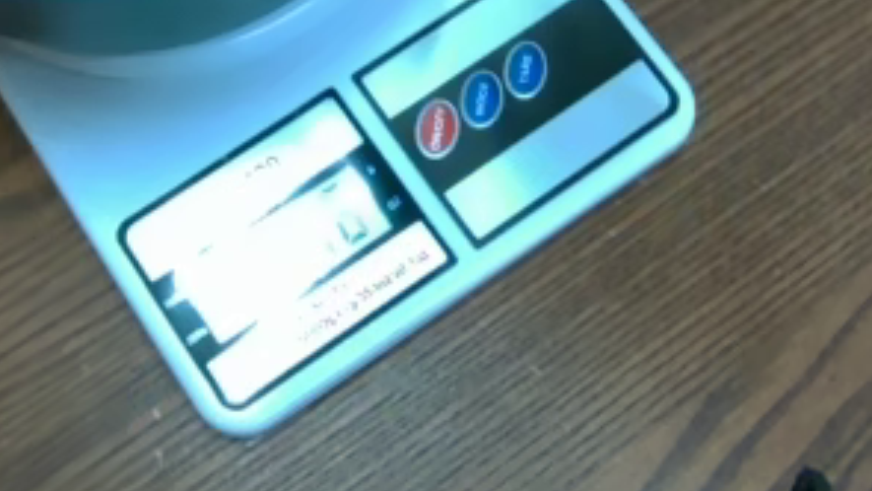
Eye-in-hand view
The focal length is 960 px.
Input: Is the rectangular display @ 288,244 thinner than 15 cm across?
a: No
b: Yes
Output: b
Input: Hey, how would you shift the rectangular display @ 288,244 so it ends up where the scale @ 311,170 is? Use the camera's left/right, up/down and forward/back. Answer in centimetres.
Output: Right by 0.6 cm, up by 1.9 cm, forward by 0.4 cm.
